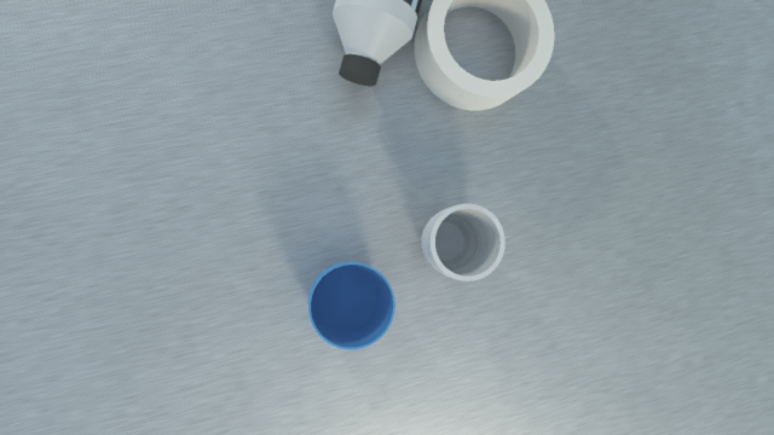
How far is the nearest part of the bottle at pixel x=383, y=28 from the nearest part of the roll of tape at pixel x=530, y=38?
0.6 cm
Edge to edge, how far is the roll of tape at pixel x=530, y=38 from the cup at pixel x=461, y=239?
8.5 cm
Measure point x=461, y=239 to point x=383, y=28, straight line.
17.9 cm
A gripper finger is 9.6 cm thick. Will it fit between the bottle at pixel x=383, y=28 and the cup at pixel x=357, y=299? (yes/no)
Yes
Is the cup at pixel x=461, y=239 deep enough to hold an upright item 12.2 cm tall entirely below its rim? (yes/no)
No
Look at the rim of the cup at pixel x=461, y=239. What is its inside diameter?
4.9 cm
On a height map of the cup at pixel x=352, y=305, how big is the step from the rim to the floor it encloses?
4.7 cm
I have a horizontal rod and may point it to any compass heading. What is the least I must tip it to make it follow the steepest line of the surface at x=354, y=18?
46°
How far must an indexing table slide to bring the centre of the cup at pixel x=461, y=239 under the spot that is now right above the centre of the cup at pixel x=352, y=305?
9.4 cm
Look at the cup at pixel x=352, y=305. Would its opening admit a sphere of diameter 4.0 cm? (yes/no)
Yes
